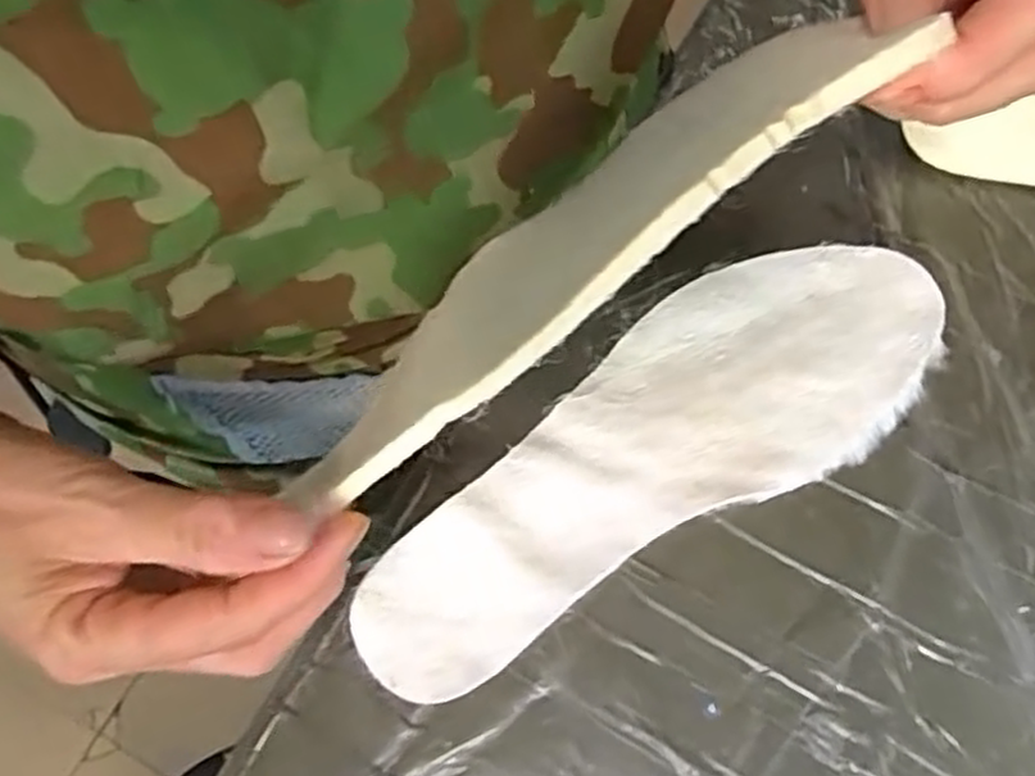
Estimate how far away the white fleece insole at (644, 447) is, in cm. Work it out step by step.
Edge pixels: (348, 627), (932, 275)
True size ≈ 29.3 cm
Size in the image = √((932 − 348)² + (627 − 275)²) = 682 px
Focal length ≈ 870 px
Depth = focal length × true size ÷ size in the image = 870 × 29.3 ÷ 682 = 37.4 cm
